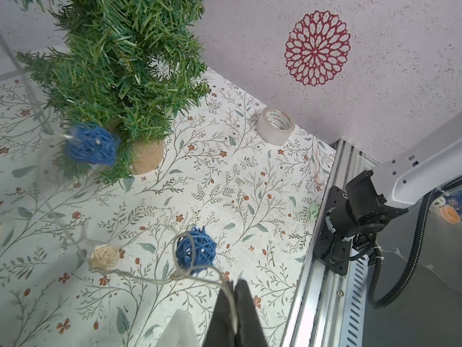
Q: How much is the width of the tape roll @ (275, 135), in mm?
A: 92 mm
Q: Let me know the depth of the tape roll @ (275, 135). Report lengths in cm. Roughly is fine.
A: 52 cm
